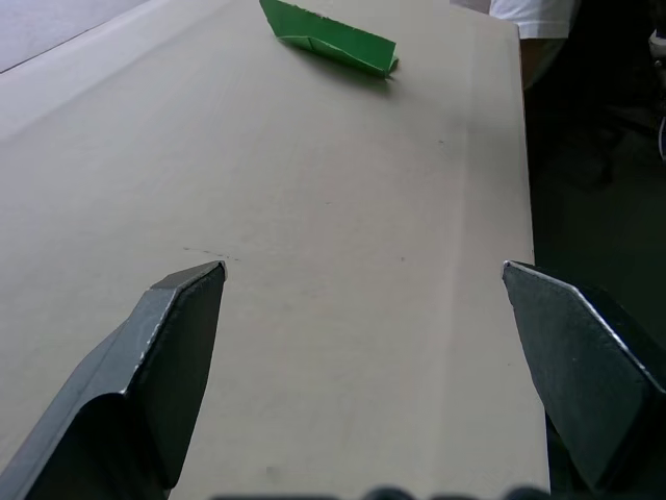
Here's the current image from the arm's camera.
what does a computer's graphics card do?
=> it handles the work of drawing images and video for the screen.
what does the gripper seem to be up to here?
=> probably picking something up off a table
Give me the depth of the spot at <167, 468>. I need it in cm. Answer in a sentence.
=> Relative to the camera, the spot at <167, 468> sits at a depth of 7 centimetres.
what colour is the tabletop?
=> the tabletop is a greyish white.
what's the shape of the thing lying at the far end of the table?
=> long, thin and creased
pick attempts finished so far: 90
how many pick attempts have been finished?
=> 90 pick attempts
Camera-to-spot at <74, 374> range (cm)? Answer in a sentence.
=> The spot at <74, 374> sits 6 centimetres from the camera.
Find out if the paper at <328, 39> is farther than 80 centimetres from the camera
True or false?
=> False
